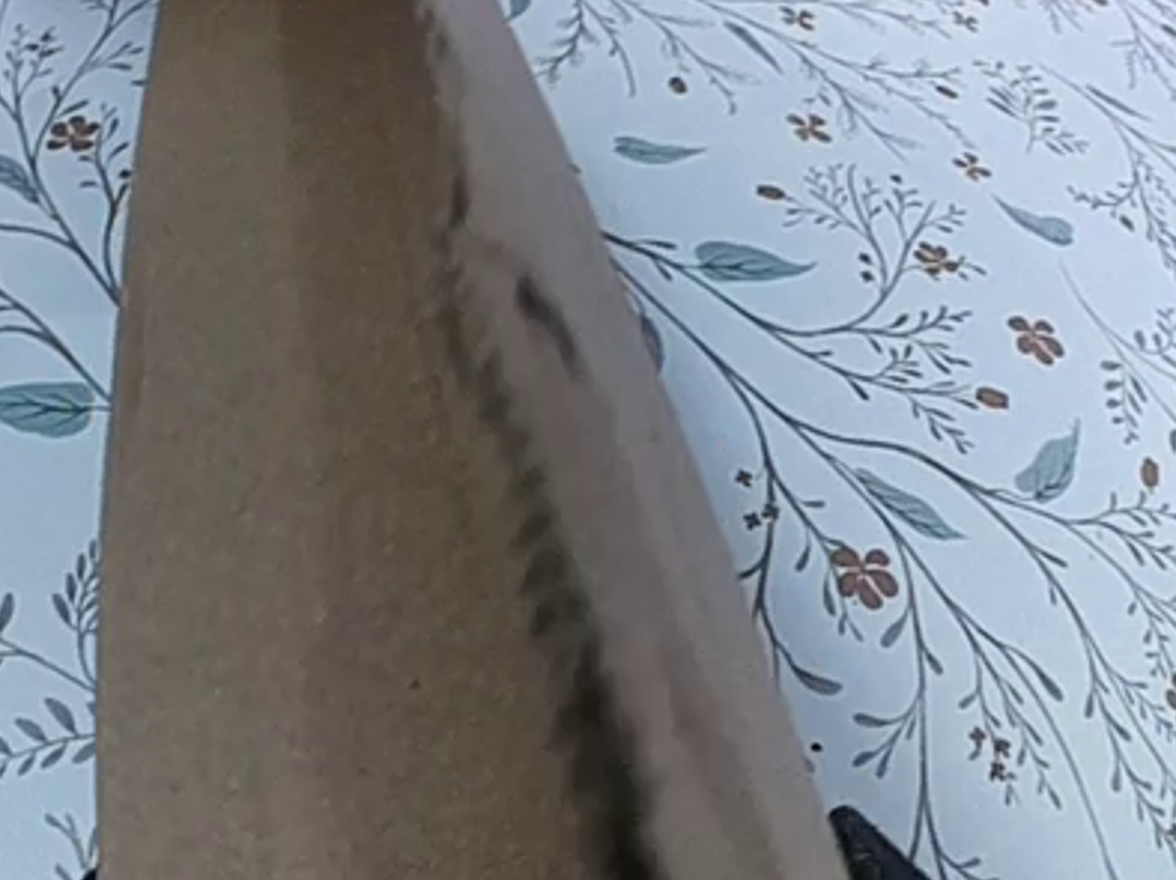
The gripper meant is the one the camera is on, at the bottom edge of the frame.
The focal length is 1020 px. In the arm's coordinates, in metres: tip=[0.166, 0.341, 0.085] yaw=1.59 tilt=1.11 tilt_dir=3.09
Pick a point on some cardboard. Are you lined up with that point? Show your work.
Cardboard: pixel (461, 800)
Going straight down, the gripper lands at: (494, 873)
Offset right in the image ≈ -0.006 m
Offset up in the image ≈ 0.001 m
Image right, in the arm's axes = (cos(yaw), sin(yaw)) = (cos(1.59), sin(1.59)) = (-0.019, 1.000)
Image up, in the arm's axes = (-sin(yaw), cos(yaw)) = (-1.000, -0.019)
Move = offset right × image right + offset up × image up = -0.006 × (-0.019, 1.000) + 0.001 × (-1.000, -0.019) = (-0.001, -0.006) m
New position = tip + move = (0.166, 0.341) + (-0.001, -0.006) = (0.165, 0.335) m
Length of the move = √((-0.001)² + (-0.006)²) = 0.006 m
Lined up (within 0.02 m)? 0.006 < 0.02, so yes
